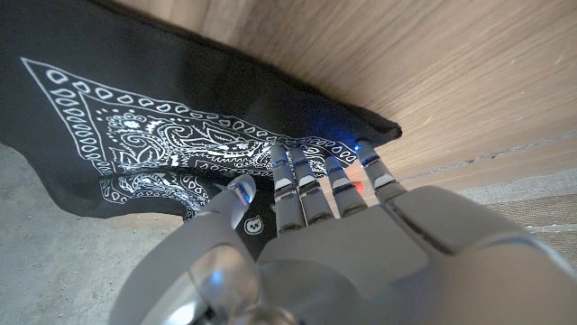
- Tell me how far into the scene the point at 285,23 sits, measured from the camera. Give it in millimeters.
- Roughly 82 millimeters.
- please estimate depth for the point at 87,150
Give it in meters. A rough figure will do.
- Roughly 0.13 meters.
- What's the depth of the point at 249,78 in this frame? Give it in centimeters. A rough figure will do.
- 10 centimeters, roughly.
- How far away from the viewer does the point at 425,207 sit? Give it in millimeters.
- 63 millimeters.
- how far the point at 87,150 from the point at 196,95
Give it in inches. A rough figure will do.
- ~4 inches
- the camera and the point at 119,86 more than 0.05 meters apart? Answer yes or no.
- Yes.
